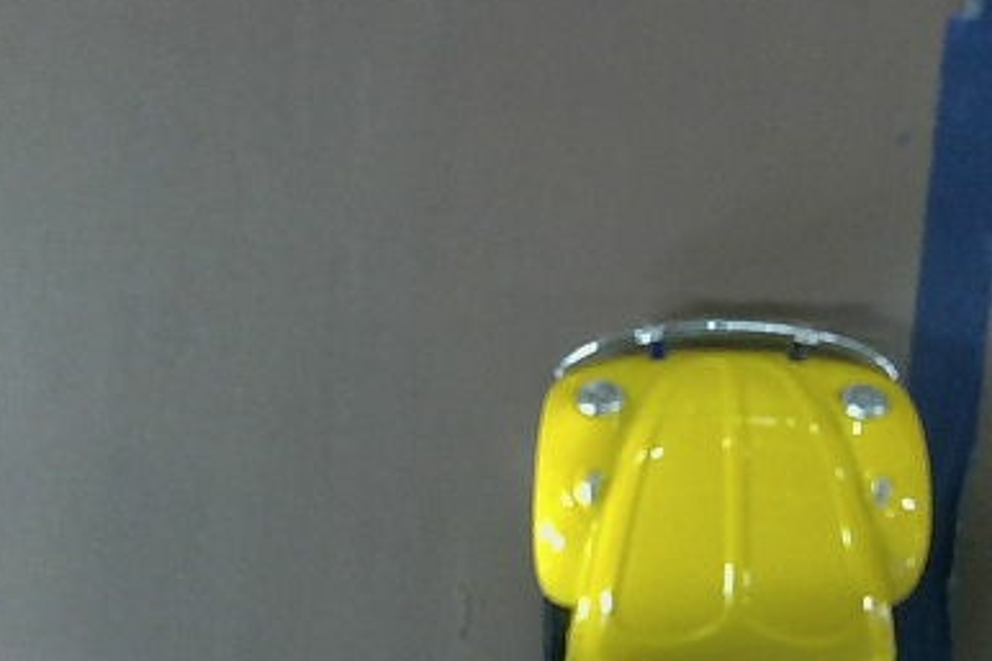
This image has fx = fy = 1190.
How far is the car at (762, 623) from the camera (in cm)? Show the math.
Actual size ≈ 3.7 cm
Opposite edges: (564, 623), (893, 623)
Size in pixels = 893 - 564 = 329 px
Distance from the camera = focal length · actual size / size in pixels = 1190 · 3.7 / 329 = 13.4 cm
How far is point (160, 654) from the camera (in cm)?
16.4
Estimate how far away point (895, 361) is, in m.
0.161
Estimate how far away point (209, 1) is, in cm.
15.5
